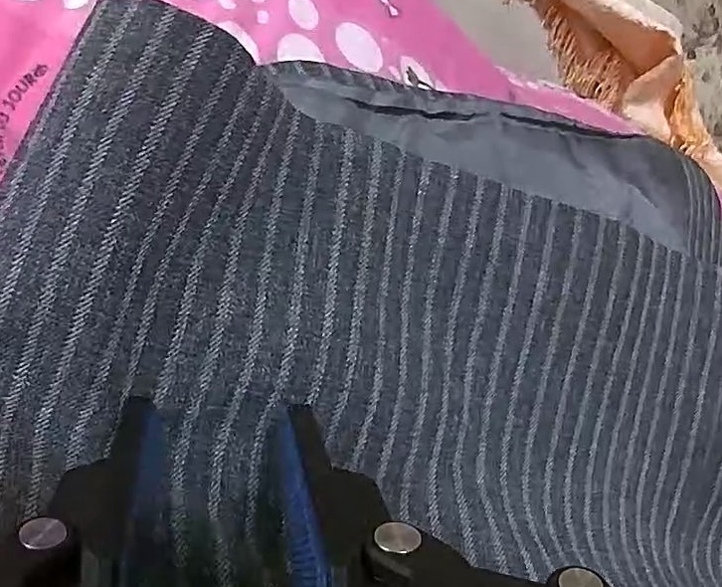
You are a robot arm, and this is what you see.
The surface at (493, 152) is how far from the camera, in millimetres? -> Approximately 184 mm.
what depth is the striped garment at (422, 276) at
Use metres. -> Looks like 0.153 m.
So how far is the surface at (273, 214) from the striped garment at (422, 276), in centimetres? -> They're about 4.1 cm apart.
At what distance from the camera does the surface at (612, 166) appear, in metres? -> Roughly 0.195 m.
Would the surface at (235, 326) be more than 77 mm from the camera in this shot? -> Yes.
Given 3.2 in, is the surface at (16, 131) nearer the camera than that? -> No.
